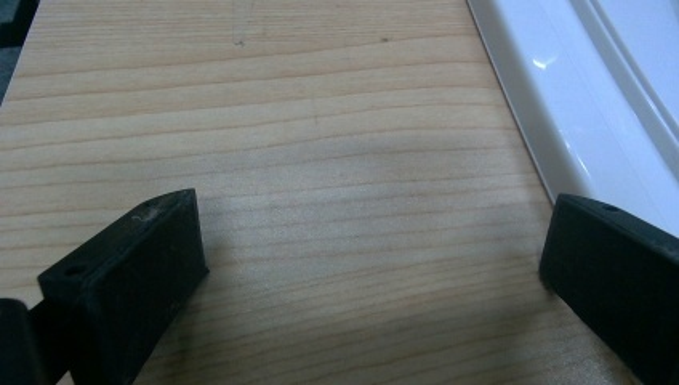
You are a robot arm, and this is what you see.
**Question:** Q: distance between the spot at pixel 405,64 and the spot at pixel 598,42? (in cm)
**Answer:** approx. 7.0cm

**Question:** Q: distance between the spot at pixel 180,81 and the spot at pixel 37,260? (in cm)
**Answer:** approx. 7.0cm

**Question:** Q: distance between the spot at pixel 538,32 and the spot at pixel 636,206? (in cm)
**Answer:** approx. 6.7cm

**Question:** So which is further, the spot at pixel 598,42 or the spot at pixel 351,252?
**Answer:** the spot at pixel 598,42

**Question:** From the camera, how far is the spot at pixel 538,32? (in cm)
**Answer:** approx. 12.4cm

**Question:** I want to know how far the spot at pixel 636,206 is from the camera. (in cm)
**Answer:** approx. 9.8cm

